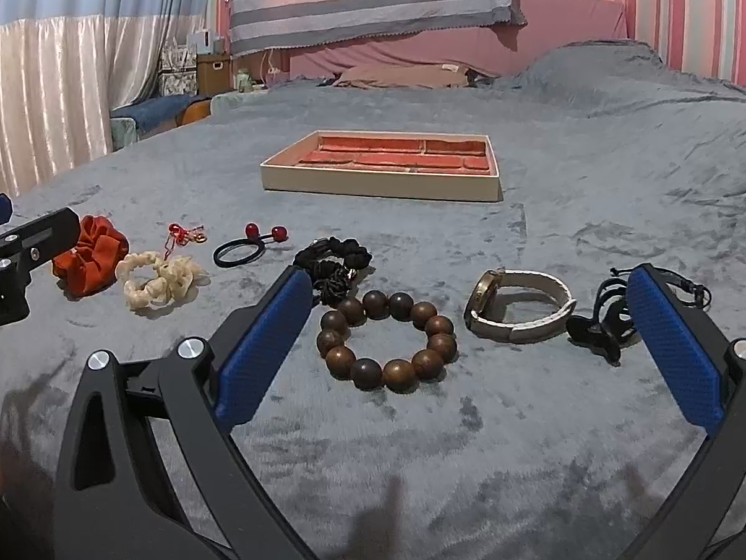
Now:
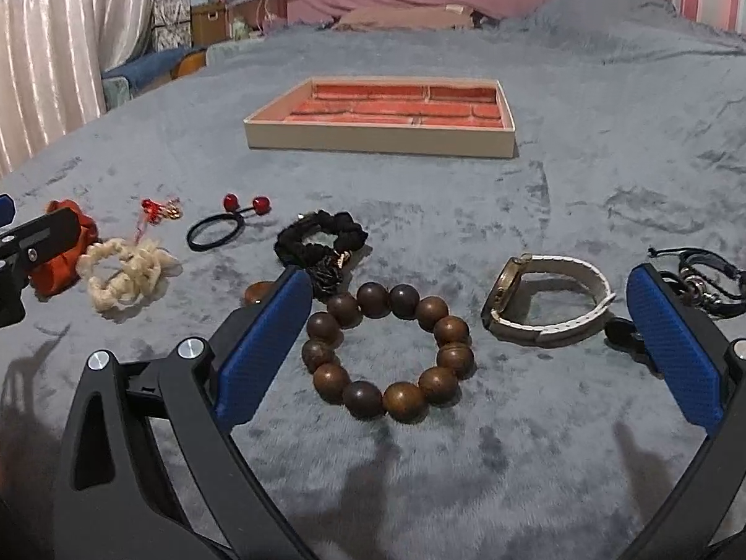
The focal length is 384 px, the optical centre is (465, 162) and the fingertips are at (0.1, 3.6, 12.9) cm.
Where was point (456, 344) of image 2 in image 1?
[443, 335]
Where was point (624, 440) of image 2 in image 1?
[581, 410]
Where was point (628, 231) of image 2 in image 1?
[594, 256]
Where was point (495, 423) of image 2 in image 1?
[473, 394]
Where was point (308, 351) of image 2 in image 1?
[322, 339]
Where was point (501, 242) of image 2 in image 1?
[483, 265]
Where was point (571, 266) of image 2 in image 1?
[540, 280]
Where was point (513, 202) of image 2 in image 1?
[495, 235]
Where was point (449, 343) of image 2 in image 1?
[437, 333]
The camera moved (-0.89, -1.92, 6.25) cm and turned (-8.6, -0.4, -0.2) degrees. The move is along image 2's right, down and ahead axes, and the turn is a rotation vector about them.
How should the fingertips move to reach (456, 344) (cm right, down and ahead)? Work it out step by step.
Same point in image 1: (443, 335)
Lens distortion: significant, but it mostly cancels in the depth
With the camera's turn undone = (443, 335) rotated by (8.6, 0.4, 0.2) degrees = (446, 269)
Shift in y = 269 - 344 = -75 px
Pixels from centre = 269 - 162 = 107 px
Depth = (focal length × move down - pixels from centre × move ahead) / shift = (384 × (-1.92) - 107 × 6.25) / (-75) = (-737.28 - 668.75) / (-75) = -1406.03 / (-75) = 18.7 cm
Right of the camera ≈ -0.5 cm
Down from the camera ≈ 9.6 cm
Offset = (right, down, depth) - fingertips = (-0.5, 9.6, 18.7) - (0.1, 3.6, 12.9) = (-0.6, 6.0, 5.8) cm
Between the fingers? no
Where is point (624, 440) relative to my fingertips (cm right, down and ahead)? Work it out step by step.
Same point in image 1: (581, 410)
Lens distortion: too large to triangulate
Estimated depth ≈ 13.7 cm
Right of the camera ≈ 7.7 cm
Down from the camera ≈ 13.5 cm
Offset = (right, down, depth) - fingertips = (7.7, 13.5, 13.7) - (0.1, 3.6, 12.9) = (7.6, 9.9, 0.8) cm
Between the fingers? no
